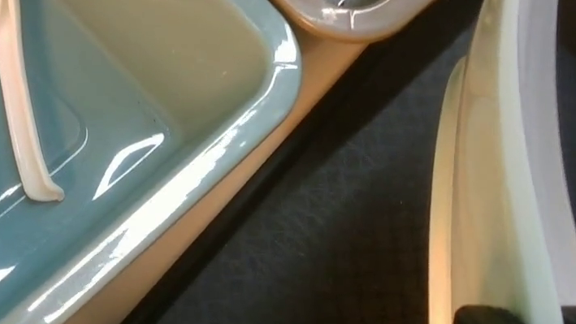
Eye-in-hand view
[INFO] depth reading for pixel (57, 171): 0.337 metres.
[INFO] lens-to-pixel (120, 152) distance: 0.347 metres.
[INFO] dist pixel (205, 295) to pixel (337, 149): 0.099 metres.
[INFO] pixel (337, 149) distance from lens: 0.368 metres.
